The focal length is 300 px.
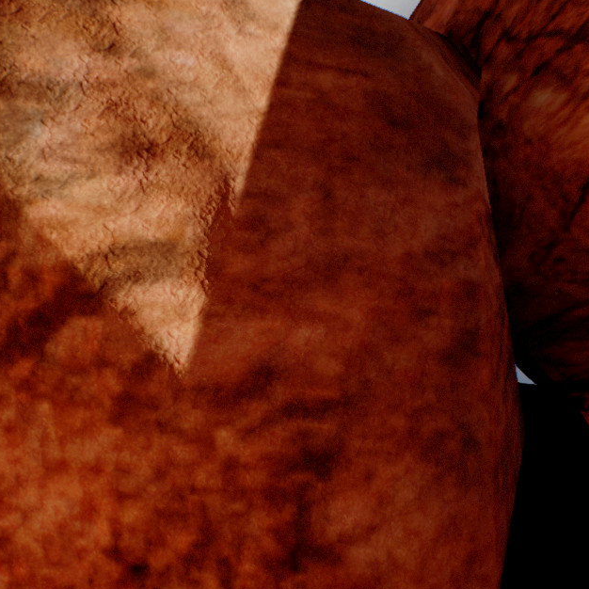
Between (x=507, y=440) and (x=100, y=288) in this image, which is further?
(x=507, y=440)

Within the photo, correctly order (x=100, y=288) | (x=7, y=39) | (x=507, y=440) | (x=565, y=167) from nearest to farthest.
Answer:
(x=100, y=288)
(x=7, y=39)
(x=507, y=440)
(x=565, y=167)

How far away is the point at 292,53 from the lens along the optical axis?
6.99ft

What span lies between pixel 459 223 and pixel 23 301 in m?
2.77

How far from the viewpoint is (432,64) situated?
93.4 inches

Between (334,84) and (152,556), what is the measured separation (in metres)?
3.19

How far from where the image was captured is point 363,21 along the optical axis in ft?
7.63

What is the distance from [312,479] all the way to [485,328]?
1.55 m

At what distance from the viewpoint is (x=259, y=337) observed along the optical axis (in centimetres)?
173

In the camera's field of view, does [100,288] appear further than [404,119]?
No

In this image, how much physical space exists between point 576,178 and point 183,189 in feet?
15.2

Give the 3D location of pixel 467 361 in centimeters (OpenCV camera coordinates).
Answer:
(118, 46, 205)

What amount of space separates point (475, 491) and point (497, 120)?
4.82m

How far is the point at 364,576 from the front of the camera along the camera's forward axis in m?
1.74

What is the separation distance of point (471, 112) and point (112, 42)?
2609mm

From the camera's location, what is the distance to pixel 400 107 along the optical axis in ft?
7.34

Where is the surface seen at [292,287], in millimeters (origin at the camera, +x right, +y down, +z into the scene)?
(-14, -45, 1828)

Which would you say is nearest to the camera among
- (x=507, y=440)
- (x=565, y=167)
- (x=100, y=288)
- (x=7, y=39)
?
(x=100, y=288)

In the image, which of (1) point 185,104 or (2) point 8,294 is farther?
(1) point 185,104

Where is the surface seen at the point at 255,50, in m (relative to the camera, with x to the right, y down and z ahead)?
(-0.27, -1.69, 2.07)

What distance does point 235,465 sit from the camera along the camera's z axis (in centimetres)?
162

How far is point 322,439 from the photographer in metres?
1.72

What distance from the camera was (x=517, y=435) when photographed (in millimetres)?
2994
